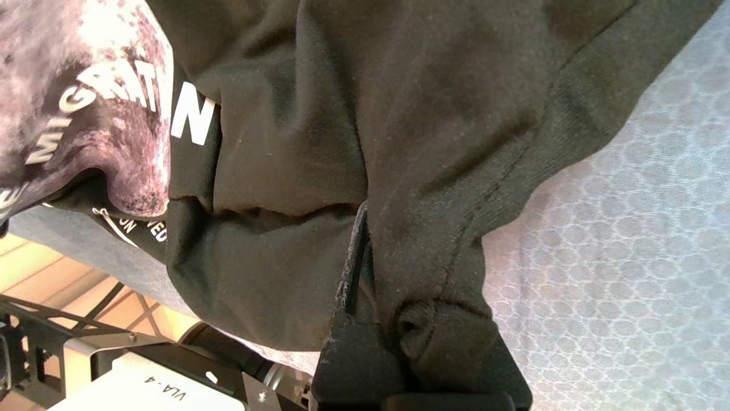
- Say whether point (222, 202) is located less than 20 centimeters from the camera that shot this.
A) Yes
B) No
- A) Yes
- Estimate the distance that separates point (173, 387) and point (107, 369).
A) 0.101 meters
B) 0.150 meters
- A) 0.101 meters
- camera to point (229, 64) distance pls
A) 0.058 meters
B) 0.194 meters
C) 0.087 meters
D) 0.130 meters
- D) 0.130 meters
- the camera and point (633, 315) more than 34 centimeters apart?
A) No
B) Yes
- A) No
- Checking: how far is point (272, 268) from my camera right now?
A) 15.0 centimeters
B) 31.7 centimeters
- A) 15.0 centimeters
